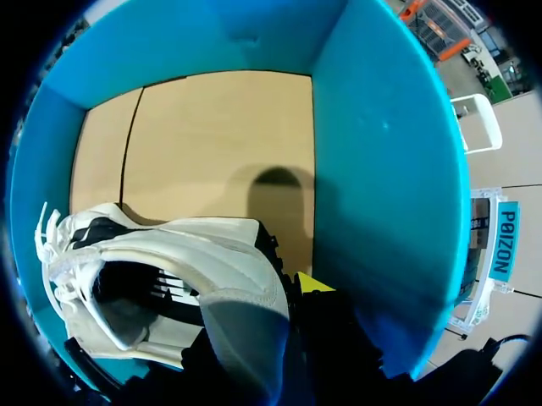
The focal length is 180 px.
Check: the surface at (259, 73) nearer than 10 inches to camera? (yes/no) Yes.
Estimate the camera's range to the surface at (230, 232). Use inches. 4.5 inches.
Q: distance between the surface at (230, 232) and the surface at (295, 114)? Use inches. 5.1 inches.
